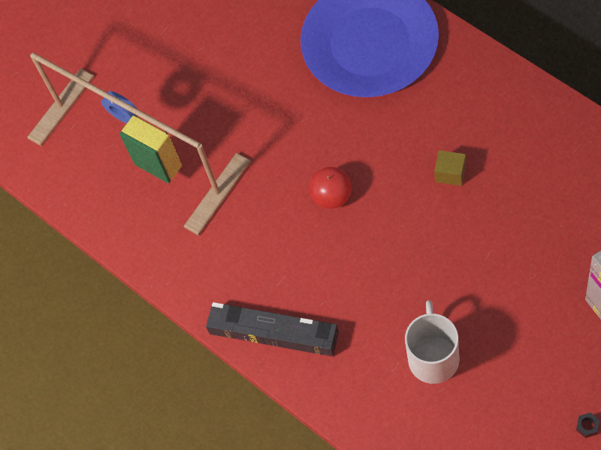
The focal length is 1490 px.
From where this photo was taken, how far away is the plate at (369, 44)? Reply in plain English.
The plate at (369, 44) sits about 8.6 feet away.

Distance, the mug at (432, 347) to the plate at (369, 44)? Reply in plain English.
Roughly 1.9 feet in a straight line.

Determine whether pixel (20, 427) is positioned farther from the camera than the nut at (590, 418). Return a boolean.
true

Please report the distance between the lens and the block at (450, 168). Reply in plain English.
Looks like 8.1 feet.

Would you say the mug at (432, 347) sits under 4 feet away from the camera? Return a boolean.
false

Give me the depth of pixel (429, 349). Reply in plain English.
Its depth is about 7.8 feet.

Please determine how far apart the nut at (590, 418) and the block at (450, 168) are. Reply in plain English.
1.5 feet or so.

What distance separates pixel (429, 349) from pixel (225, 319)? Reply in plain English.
Looks like 1.1 feet.

